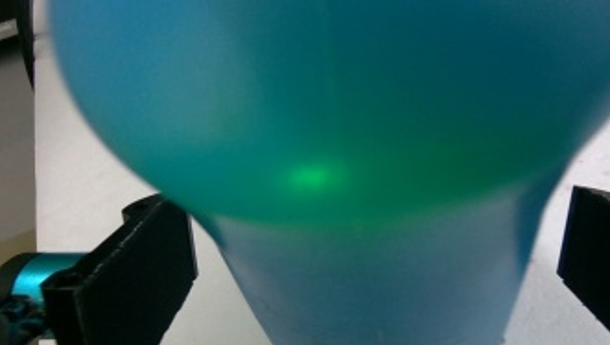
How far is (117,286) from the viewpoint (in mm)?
71

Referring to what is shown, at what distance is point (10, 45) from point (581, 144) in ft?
8.467

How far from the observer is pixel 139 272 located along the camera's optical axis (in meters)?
0.079

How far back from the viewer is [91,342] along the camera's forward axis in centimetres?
6.3

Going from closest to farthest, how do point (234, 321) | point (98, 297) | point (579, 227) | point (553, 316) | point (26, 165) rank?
point (98, 297) → point (579, 227) → point (553, 316) → point (234, 321) → point (26, 165)

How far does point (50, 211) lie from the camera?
0.250 metres

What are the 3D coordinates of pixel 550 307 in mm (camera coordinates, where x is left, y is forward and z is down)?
(-101, 156, 55)

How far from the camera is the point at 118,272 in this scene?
7.2 centimetres

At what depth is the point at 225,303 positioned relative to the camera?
0.187 meters

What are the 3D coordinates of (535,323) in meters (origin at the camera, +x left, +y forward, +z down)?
(-0.093, 0.154, 0.061)

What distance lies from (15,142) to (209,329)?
1727mm

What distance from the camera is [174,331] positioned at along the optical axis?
18.3 cm

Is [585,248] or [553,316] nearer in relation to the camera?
[585,248]

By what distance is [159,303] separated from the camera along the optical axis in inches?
3.31

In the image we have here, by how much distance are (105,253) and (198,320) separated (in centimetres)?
12.5

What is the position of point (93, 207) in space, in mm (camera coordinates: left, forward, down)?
(125, 245, 21)

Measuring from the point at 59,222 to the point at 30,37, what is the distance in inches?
10.22

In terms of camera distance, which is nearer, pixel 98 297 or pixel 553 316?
pixel 98 297

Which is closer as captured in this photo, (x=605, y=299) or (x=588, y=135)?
(x=605, y=299)

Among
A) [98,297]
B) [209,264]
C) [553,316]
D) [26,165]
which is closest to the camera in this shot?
[98,297]

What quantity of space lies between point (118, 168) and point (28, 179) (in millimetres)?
1396

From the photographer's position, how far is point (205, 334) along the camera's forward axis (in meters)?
0.179

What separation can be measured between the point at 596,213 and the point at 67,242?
0.810 feet
